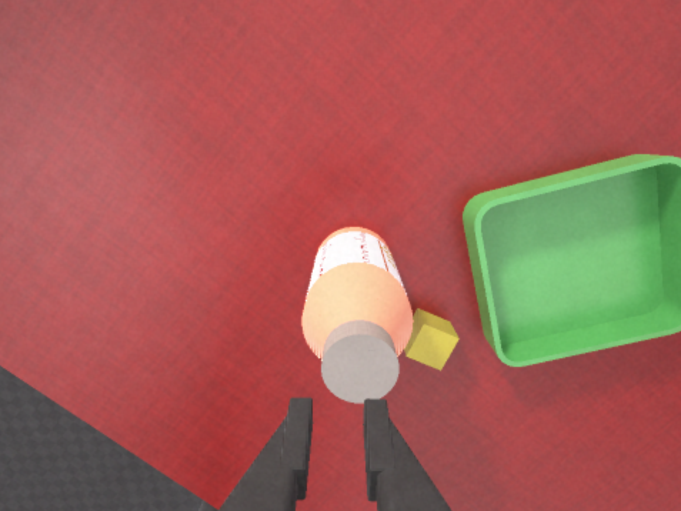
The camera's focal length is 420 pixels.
In the real scene, the block at (430,340) and the tray at (584,259) are separated by 0.119m, point to point.
From where the picture was taken, the bottle at (357,314) is about 0.177m away.
As for the block at (430,340) and the surface at (33,424), the farther away is the surface at (33,424).
The surface at (277,134) is at a depth of 0.271m.
